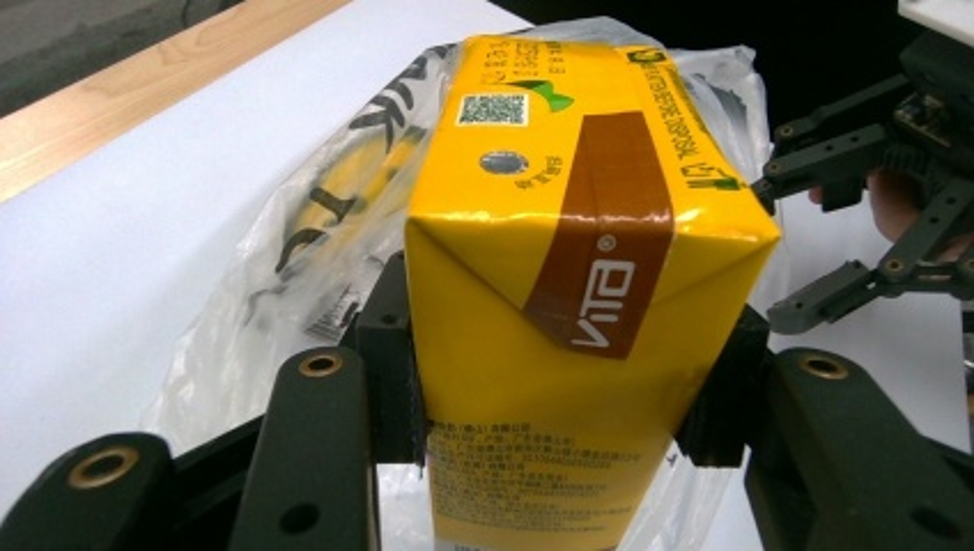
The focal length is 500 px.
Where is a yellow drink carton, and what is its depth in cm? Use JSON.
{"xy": [593, 233], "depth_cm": 5.8}
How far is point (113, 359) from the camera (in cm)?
21.2
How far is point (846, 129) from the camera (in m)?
0.231
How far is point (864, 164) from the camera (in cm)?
22.5
